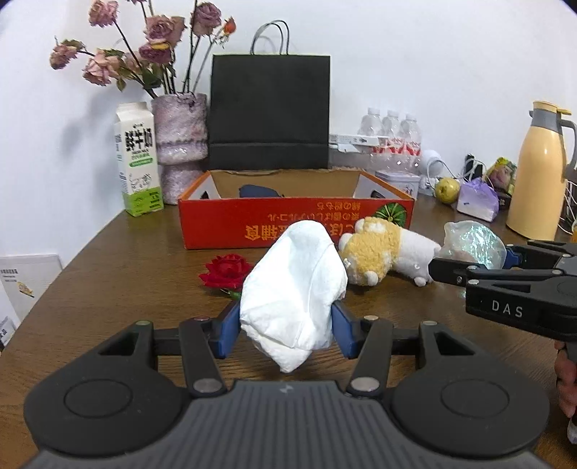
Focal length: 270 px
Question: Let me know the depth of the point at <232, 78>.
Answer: It's 47.2 cm away.

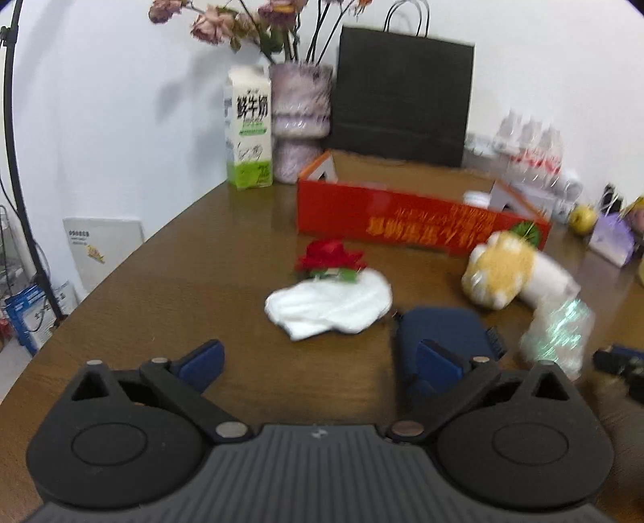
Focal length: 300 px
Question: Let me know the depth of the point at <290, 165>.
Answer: It's 55.5 cm away.

